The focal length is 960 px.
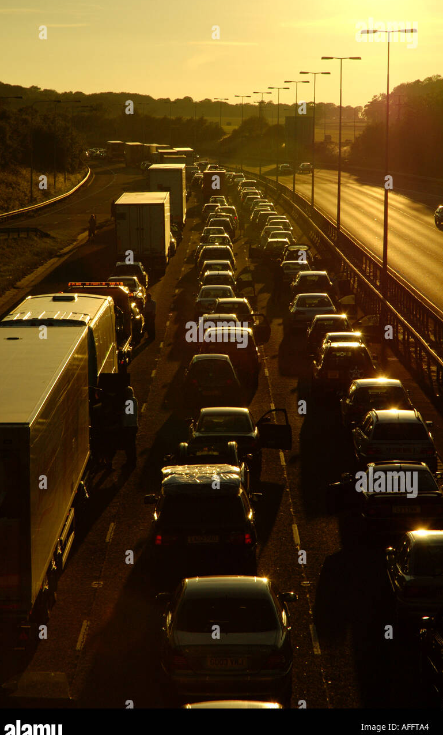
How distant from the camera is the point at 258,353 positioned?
1195 inches

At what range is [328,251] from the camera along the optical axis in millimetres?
52262

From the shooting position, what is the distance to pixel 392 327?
33.6 meters

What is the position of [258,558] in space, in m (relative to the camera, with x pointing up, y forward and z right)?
(-2.92, 14.64, 0.57)

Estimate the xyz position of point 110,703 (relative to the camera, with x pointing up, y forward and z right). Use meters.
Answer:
(-3.58, 10.26, -1.18)

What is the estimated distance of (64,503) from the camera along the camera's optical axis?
43.9 ft

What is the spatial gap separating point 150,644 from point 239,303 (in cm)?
2197

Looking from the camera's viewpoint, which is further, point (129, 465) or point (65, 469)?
point (129, 465)

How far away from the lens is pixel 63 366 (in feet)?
44.6

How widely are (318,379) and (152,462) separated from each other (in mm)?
6947

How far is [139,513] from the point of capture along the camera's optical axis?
1689cm

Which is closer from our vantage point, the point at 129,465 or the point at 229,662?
the point at 229,662

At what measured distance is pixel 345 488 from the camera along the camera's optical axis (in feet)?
52.7

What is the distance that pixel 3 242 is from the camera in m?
59.7

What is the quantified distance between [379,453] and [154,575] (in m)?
6.68

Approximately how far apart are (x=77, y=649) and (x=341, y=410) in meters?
12.6

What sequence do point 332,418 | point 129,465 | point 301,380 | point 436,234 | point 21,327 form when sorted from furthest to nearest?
point 436,234 > point 301,380 > point 332,418 > point 129,465 > point 21,327

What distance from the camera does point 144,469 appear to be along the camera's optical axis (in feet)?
64.2

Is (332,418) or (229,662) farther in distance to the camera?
(332,418)

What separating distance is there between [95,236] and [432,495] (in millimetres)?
53677

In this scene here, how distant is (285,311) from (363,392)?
61.6ft

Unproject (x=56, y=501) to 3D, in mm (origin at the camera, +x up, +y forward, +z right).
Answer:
(-1739, 12418, -2142)

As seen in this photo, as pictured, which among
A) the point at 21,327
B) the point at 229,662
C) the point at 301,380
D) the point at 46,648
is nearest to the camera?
the point at 229,662
